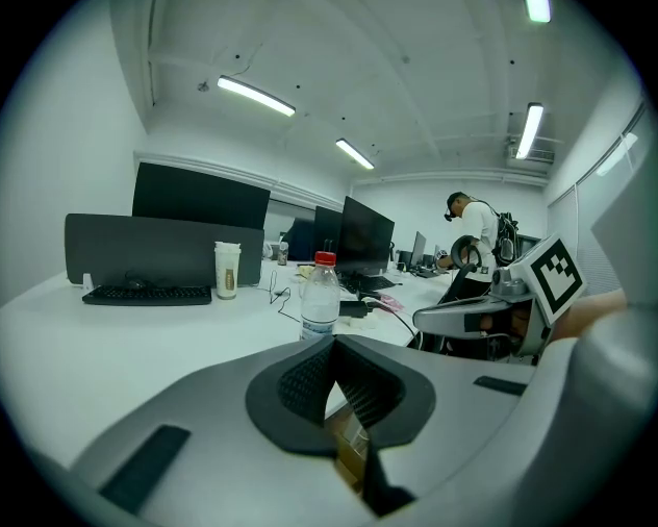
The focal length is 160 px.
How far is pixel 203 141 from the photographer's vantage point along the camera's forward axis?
1.84 metres

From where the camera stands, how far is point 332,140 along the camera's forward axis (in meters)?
3.01

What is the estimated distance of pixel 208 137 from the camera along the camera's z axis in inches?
73.95

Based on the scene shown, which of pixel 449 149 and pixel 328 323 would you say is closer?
pixel 328 323

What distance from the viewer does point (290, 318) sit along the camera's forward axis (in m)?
0.46

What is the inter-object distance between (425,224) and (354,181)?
8.173 feet

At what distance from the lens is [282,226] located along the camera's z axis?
3838mm

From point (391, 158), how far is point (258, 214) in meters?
4.24

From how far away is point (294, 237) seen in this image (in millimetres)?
1484

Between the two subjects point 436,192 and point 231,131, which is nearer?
point 231,131

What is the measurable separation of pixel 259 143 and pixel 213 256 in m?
3.27

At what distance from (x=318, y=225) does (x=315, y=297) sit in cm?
83.6

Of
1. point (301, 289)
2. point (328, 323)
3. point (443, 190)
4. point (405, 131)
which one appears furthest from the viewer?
point (443, 190)

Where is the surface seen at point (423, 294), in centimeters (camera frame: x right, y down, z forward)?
(61.7, 20.3, 93.0)

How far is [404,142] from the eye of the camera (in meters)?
2.76

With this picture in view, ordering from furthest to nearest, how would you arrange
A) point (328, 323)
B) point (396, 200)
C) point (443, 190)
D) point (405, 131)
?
1. point (396, 200)
2. point (443, 190)
3. point (405, 131)
4. point (328, 323)

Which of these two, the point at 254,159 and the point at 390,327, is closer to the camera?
the point at 390,327

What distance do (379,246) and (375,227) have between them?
154 millimetres

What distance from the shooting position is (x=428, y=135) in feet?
7.66

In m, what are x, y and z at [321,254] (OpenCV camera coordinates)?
(-0.012, -0.013, 0.236)

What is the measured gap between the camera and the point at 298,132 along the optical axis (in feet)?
9.02

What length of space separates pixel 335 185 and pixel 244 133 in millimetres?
2626

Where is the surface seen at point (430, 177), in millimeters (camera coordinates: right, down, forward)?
(2423, -2051, 3078)
